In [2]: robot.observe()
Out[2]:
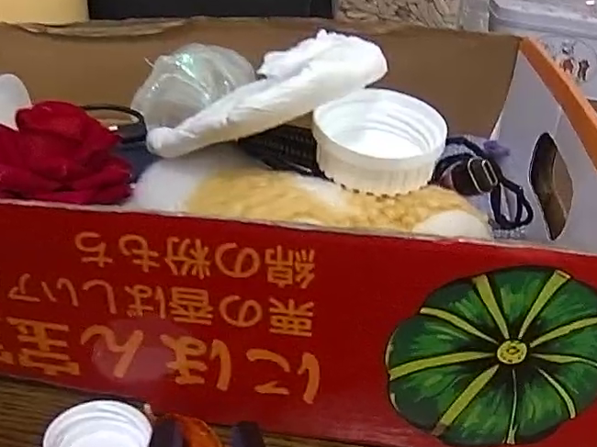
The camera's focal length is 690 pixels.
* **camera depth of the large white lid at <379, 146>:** 18.7 centimeters
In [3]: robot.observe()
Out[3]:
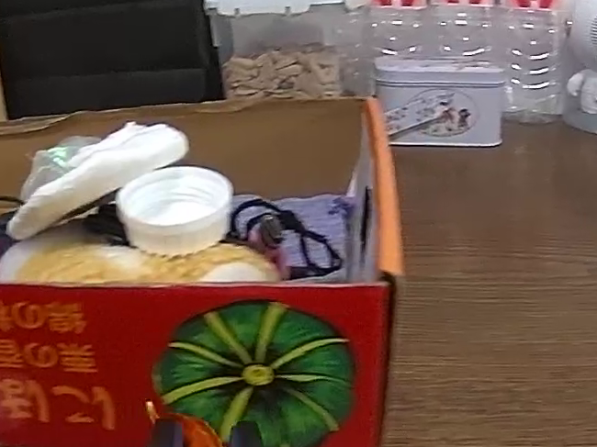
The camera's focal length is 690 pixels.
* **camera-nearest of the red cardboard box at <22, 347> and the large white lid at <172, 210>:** the red cardboard box
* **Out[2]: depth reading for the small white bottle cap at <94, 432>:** 18.1 centimeters
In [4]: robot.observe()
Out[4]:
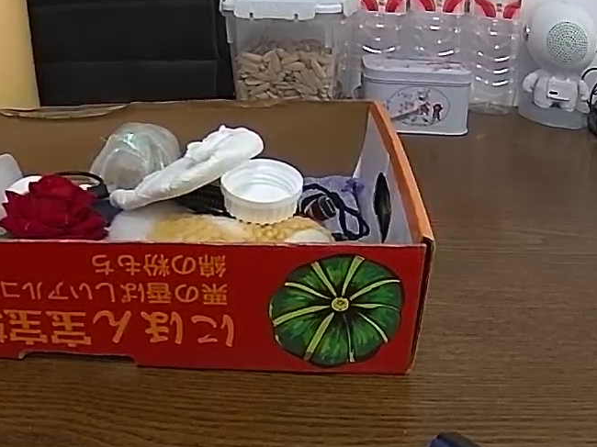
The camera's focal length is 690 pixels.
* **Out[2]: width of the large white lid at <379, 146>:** 3.8 centimeters
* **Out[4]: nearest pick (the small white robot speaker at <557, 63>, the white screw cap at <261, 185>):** the white screw cap
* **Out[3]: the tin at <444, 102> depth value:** 49.9 centimeters
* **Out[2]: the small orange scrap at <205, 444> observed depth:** 17.8 centimeters
